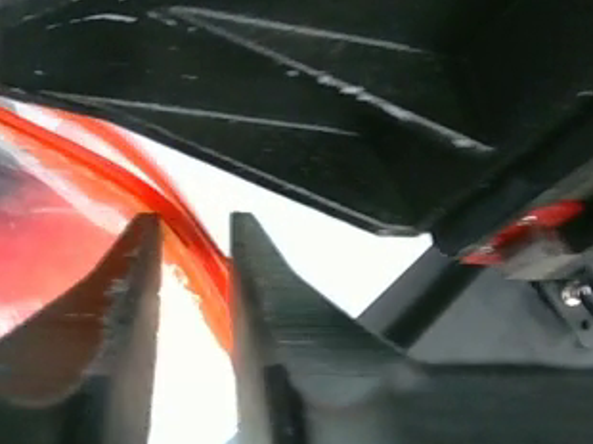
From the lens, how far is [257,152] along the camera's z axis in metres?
0.12

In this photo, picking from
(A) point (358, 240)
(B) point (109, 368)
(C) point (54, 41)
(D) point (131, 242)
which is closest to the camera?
(B) point (109, 368)

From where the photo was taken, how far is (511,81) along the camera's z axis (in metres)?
0.11

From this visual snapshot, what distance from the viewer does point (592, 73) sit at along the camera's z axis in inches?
3.77

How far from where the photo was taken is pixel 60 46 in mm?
102

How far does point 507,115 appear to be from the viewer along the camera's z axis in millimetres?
109

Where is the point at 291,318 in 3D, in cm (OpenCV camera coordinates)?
(-0.1, 1.2, 9.3)

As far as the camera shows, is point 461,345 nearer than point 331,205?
No

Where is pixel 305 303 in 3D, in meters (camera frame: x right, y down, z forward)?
(0.001, 0.010, 0.099)

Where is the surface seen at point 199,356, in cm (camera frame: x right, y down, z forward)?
(-4.6, 6.4, 36.1)

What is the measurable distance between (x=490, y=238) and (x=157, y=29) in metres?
0.06

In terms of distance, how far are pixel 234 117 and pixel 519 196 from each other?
0.04 meters

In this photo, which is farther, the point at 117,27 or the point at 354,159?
the point at 354,159

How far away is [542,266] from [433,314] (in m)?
0.31

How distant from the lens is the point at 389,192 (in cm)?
12.9

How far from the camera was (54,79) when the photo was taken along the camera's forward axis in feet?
0.34

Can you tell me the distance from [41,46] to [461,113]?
62 mm

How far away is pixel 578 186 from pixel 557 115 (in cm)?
1.2

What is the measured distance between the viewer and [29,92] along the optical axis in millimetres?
105

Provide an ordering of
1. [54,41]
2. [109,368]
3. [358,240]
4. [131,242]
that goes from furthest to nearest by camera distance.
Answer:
[358,240], [131,242], [54,41], [109,368]

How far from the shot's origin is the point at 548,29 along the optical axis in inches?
3.94

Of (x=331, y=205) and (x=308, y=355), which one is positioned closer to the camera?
(x=308, y=355)

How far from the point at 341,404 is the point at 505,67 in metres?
0.08
